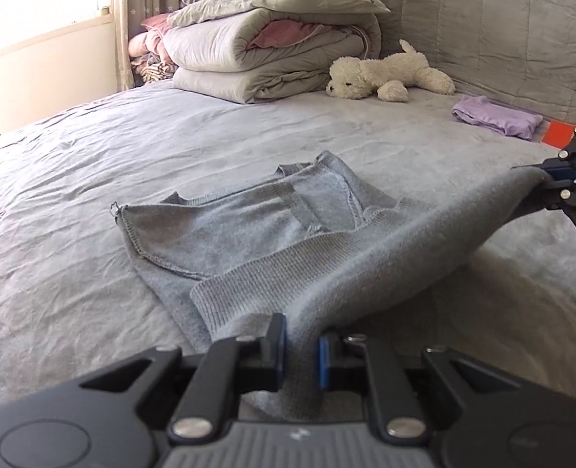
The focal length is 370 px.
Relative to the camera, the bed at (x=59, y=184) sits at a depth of 57 cm.
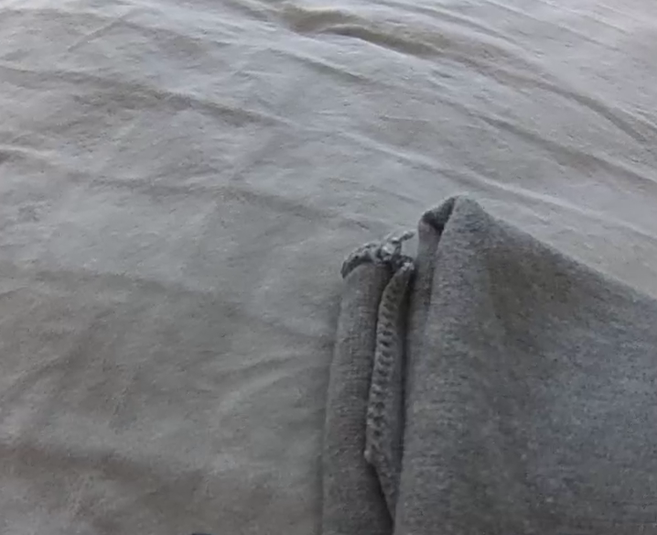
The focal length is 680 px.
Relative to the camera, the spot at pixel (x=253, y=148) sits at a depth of 28 cm.
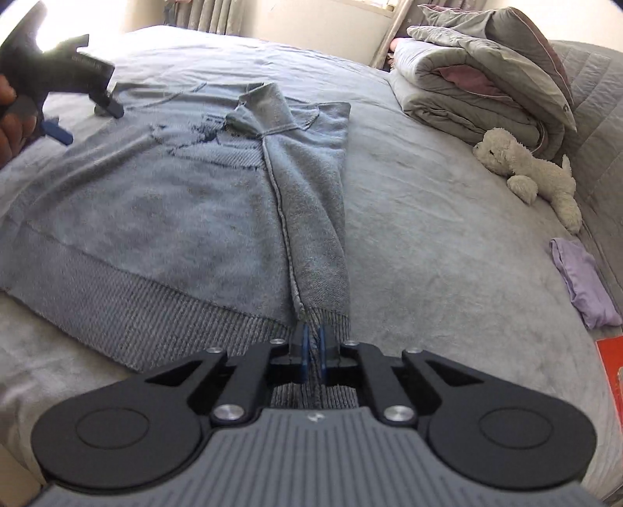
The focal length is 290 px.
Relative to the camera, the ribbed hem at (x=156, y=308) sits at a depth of 16 cm.
